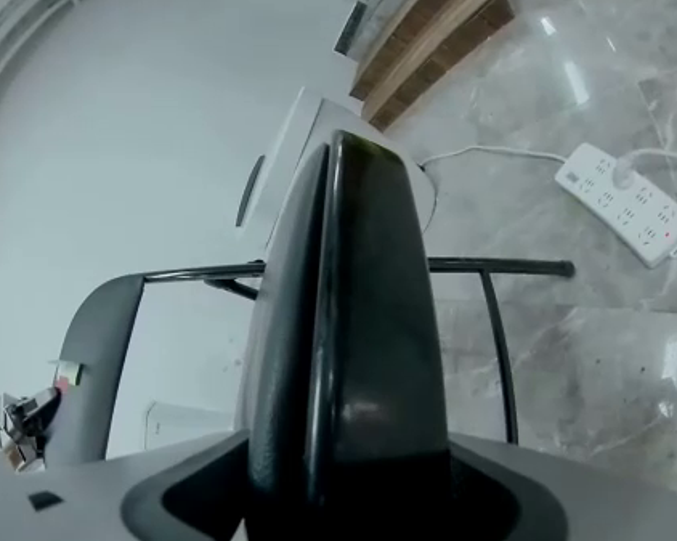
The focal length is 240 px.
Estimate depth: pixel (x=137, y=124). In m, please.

0.992 m

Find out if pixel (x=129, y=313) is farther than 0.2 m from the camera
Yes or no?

yes

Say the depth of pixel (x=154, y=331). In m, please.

0.943 m

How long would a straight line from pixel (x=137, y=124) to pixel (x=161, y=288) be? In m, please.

0.902 m

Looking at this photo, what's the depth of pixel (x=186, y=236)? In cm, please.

104.7 cm

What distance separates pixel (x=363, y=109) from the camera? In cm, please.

143.3 cm

